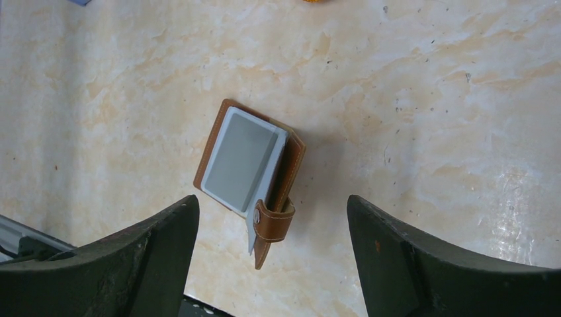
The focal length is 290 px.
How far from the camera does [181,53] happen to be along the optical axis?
13.22 inches

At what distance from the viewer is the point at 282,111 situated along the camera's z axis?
0.275 m

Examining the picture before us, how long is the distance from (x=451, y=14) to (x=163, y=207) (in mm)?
348

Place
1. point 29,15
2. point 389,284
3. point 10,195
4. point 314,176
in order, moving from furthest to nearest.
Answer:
point 10,195 > point 29,15 > point 314,176 > point 389,284

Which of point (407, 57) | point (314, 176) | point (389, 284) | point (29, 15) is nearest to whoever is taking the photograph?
point (389, 284)

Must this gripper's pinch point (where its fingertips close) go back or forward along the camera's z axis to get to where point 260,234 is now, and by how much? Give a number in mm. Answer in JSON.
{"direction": "forward", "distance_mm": 51}

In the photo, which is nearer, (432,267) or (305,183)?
(432,267)

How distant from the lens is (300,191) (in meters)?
0.266

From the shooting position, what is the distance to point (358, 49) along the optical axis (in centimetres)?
24.2

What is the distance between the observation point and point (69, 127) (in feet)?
1.461

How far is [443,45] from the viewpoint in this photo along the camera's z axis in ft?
0.699

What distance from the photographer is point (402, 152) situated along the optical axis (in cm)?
22.7

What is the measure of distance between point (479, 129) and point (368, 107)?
3.17 inches

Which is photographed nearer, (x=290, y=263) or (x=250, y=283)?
(x=290, y=263)

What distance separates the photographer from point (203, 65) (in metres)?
0.320

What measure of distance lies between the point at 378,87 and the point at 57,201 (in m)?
0.519

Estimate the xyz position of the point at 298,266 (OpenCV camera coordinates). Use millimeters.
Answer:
(17, 100, 268)

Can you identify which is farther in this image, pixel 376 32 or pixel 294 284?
pixel 294 284

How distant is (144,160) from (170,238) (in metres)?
0.293

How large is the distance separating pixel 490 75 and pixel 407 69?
0.181 ft

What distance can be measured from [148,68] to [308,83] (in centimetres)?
22.3

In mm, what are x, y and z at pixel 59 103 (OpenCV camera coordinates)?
(-360, -93, 460)

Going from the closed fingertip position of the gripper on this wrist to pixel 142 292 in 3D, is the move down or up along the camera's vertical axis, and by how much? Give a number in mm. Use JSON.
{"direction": "down", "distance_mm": 19}

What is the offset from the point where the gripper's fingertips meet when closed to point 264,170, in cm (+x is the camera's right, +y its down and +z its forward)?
(-1.1, -1.1, 12.1)

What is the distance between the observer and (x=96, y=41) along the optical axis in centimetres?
41.4

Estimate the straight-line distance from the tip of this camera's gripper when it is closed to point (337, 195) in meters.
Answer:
0.115

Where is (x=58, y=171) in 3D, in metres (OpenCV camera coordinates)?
(-0.362, 0.018, 0.461)
